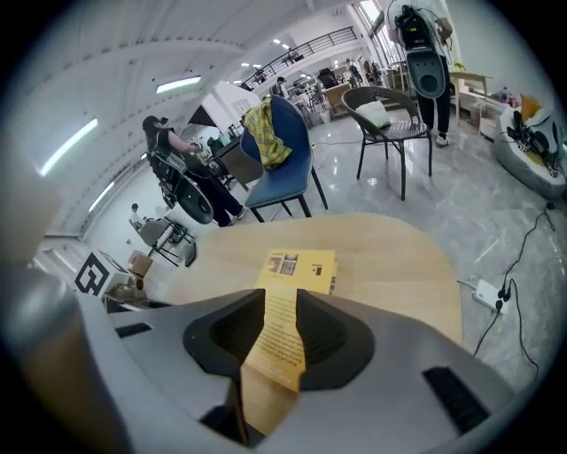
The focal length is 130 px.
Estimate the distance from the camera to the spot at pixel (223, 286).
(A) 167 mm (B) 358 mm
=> B
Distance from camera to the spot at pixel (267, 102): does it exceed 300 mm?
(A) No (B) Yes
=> B
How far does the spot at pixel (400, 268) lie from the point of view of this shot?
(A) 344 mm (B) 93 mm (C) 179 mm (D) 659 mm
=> C
